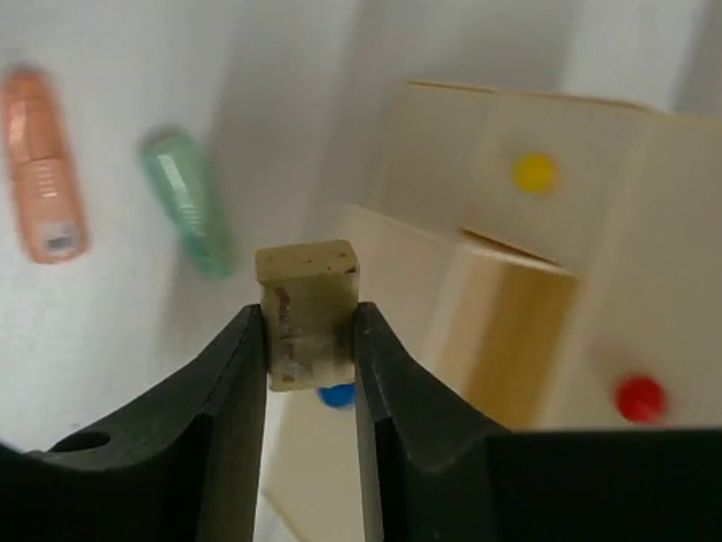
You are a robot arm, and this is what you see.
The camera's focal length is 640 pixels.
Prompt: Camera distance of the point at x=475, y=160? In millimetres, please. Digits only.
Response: 334

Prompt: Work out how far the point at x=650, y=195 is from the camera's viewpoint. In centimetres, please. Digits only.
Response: 26.2

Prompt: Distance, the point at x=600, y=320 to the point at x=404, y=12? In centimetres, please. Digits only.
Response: 21.3

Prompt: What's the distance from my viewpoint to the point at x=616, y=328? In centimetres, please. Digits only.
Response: 27.0

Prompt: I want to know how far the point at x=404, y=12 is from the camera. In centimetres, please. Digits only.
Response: 37.0

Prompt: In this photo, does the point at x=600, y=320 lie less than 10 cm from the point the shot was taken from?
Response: No.

